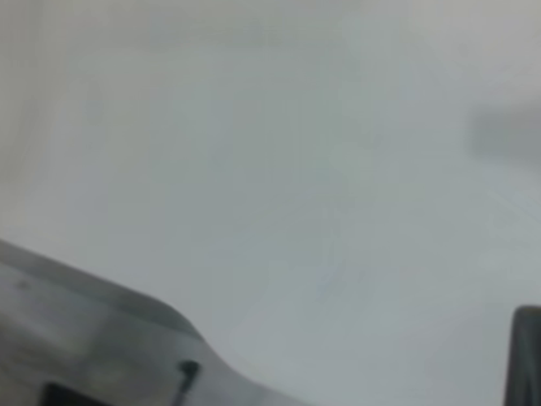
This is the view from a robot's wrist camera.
How much distance lies between point (537, 50) and point (529, 90), point to point in mm?

approximately 18 millimetres

Depth estimate for point (24, 133), please. [mm]

approximately 422 millimetres

Need the farther of point (190, 276) and point (529, 90) from the camera.

point (190, 276)

